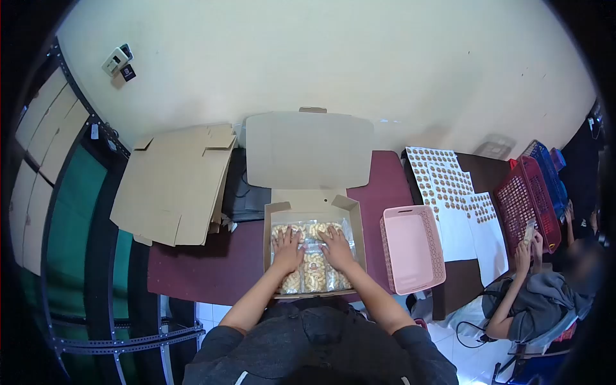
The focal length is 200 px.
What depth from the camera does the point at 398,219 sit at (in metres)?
0.686

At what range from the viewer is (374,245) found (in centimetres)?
73.4

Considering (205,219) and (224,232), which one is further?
(224,232)

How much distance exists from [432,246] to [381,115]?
577 mm

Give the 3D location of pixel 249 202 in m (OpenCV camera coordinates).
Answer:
(-0.236, 0.027, 0.723)

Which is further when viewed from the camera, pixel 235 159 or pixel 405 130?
pixel 235 159

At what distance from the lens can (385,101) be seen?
27.76 inches

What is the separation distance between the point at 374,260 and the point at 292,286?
0.335 metres

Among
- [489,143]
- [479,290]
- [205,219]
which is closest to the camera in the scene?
[205,219]

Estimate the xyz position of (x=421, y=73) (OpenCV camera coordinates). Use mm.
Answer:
(488, -542, 646)

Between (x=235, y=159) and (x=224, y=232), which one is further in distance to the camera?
(x=235, y=159)

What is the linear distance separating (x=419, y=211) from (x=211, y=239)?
850mm

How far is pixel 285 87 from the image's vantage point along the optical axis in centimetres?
65.5

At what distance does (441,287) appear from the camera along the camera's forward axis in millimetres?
576

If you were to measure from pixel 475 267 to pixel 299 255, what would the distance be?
80.1 cm

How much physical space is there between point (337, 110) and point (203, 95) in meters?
0.553

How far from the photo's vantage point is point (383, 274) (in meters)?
0.680

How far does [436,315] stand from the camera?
1.897 ft

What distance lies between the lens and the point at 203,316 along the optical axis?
1.115 meters

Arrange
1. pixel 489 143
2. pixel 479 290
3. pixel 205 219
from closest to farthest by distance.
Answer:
pixel 205 219 → pixel 479 290 → pixel 489 143

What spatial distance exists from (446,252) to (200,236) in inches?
34.33

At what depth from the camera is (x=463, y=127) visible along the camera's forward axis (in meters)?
0.760

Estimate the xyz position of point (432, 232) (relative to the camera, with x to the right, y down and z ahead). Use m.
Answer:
(0.492, 0.150, 0.680)
